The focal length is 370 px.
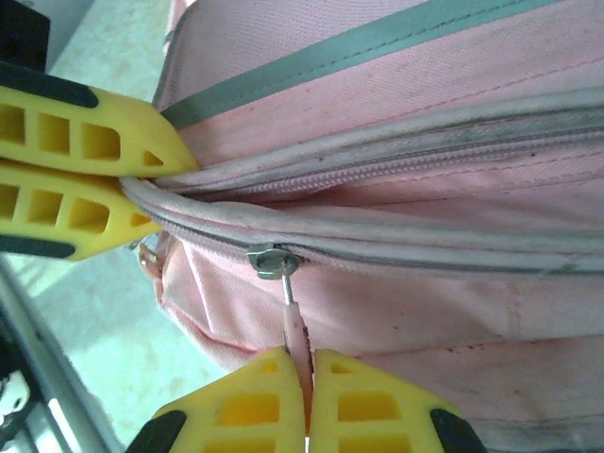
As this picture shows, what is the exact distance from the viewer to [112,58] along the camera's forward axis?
1.490 feet

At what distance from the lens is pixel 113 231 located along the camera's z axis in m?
0.121

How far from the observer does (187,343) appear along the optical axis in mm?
284

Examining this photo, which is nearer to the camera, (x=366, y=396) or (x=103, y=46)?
(x=366, y=396)

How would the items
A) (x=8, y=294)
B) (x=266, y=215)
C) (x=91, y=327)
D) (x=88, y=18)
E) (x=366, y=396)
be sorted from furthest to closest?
(x=88, y=18) > (x=8, y=294) > (x=91, y=327) > (x=266, y=215) > (x=366, y=396)

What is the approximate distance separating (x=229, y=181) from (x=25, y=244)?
0.219 feet

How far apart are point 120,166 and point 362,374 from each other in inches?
3.67

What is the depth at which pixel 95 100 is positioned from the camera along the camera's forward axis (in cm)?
10.8

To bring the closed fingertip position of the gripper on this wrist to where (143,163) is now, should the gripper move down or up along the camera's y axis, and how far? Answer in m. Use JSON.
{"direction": "up", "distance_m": 0.056}

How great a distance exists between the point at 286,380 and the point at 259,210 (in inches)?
1.78

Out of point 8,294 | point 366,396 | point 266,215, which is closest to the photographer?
point 366,396

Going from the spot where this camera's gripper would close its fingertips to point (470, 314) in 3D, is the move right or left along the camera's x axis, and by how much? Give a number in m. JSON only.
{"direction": "right", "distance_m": 0.048}

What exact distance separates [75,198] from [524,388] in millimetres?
144

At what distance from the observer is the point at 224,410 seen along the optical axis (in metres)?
0.067

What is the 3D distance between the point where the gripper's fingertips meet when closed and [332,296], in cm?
2.8

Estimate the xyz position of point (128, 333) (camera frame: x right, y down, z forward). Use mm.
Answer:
(-149, 88, 316)

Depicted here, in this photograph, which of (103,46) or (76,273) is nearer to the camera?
(76,273)

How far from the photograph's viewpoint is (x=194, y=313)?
0.132 metres

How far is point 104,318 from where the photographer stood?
0.335 m

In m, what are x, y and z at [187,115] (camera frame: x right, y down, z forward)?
(-0.044, -0.044, 0.141)

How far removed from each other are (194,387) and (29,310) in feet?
0.798

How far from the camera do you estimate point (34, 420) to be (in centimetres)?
34.0

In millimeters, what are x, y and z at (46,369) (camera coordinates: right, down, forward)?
(-245, 133, 352)

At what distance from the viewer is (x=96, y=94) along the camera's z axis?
0.108 meters

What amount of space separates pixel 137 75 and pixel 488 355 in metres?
0.447

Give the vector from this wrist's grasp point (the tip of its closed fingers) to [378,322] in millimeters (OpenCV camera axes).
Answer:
(23, -7, 22)

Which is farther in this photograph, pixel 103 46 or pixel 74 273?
pixel 103 46
